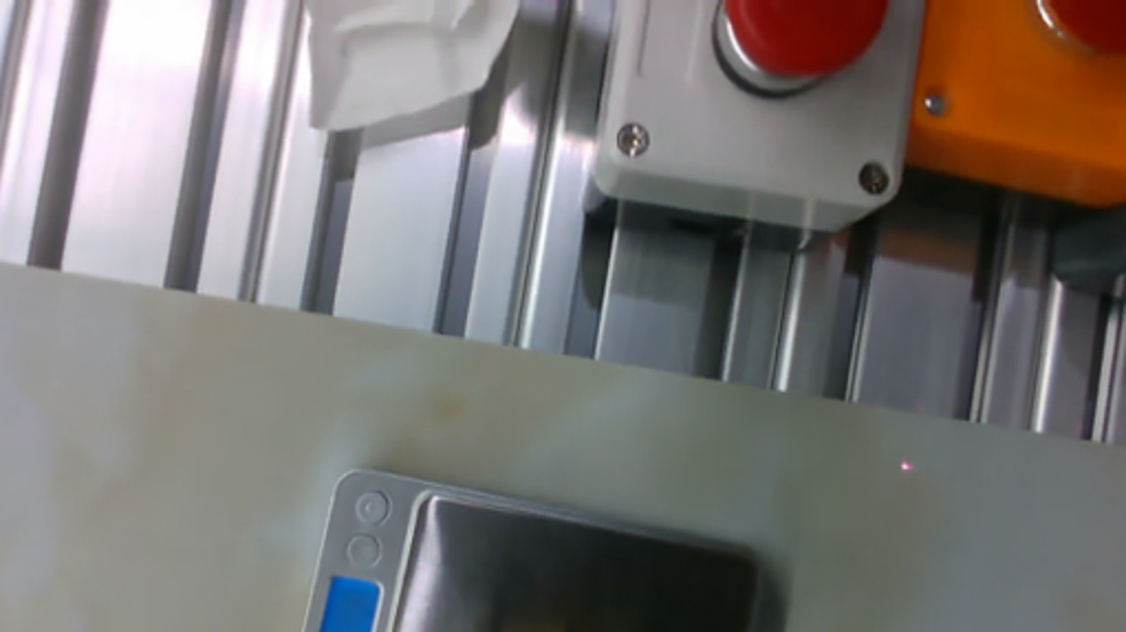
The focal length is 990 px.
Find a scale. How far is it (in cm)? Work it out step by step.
Position in the image: (461, 569)
Endpoints: (312, 595), (761, 572)
Span in pixels = sqrt((761 - 312)^2 + (595 - 572)^2) = 450 px
Actual span: about 12.6 cm
Depth = focal length * actual span / span in pixels = 990 * 12.6 / 450 = 27.7 cm
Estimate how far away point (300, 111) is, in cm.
29.4
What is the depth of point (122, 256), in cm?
29.0
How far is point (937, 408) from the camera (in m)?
0.301
